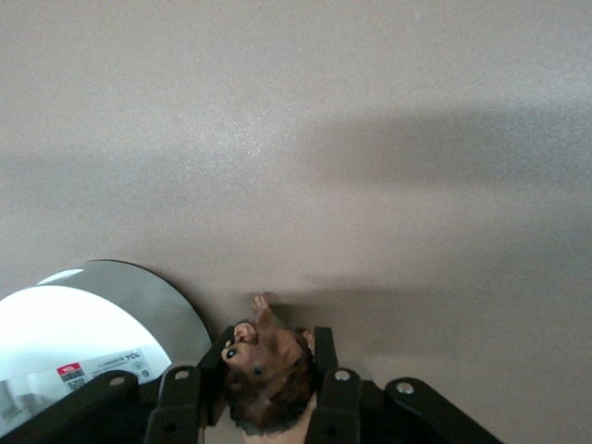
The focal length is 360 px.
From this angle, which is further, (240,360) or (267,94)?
(267,94)

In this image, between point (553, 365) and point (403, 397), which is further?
point (553, 365)

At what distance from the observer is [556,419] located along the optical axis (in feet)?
0.577

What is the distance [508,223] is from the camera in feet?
0.522

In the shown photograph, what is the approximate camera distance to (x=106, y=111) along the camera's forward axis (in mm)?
176

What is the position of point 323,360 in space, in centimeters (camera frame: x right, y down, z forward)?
(0.9, 4.9, 13.0)

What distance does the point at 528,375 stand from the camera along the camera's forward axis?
0.568ft

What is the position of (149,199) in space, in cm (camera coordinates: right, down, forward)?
(-7.6, -1.4, 18.3)

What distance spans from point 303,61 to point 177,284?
12.8cm

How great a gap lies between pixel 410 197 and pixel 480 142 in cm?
3.7

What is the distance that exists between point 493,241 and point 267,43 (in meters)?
0.135

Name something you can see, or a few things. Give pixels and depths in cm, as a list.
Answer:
- white disc [83, 333]: 16.9 cm

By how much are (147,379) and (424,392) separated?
0.135m

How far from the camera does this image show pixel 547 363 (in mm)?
170

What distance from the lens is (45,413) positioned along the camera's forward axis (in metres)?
0.098

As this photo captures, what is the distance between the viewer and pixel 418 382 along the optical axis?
11.1cm

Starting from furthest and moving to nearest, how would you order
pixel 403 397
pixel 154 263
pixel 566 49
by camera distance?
pixel 154 263, pixel 566 49, pixel 403 397

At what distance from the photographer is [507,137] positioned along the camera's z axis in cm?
15.2
